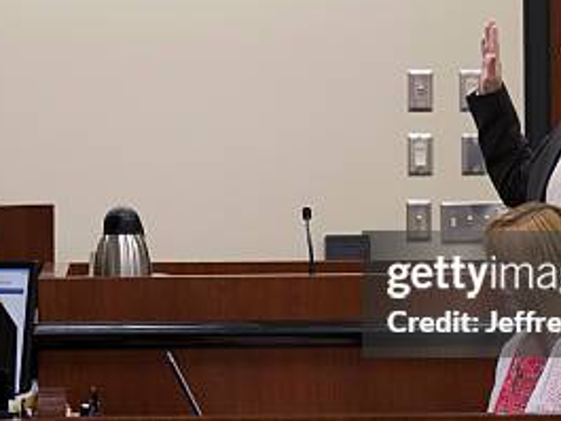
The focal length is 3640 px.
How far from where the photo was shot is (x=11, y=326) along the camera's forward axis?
7.55 meters

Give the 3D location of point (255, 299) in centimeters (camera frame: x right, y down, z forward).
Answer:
(-6, 19, 793)

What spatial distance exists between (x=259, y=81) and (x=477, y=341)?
394cm

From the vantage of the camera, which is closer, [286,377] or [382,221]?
[286,377]

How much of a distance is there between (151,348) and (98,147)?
4155 millimetres

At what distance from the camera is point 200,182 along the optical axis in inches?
469

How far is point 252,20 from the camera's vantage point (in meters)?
11.9

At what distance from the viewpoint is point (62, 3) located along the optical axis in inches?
468

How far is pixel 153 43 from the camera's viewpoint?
11881 mm

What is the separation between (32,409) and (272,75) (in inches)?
189

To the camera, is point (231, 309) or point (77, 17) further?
point (77, 17)

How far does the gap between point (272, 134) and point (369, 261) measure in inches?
56.0

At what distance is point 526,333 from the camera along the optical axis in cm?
709

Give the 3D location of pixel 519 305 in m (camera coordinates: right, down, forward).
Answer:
(0.46, 0.18, 6.94)

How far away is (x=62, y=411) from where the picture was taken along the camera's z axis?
7.03m

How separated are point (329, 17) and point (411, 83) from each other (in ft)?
1.13

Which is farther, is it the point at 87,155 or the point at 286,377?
the point at 87,155

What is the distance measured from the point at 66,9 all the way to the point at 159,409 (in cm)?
408

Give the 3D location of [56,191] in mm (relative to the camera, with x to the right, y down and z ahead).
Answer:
(-735, -62, 11931)

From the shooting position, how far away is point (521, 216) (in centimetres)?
696

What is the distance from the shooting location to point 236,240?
11900mm
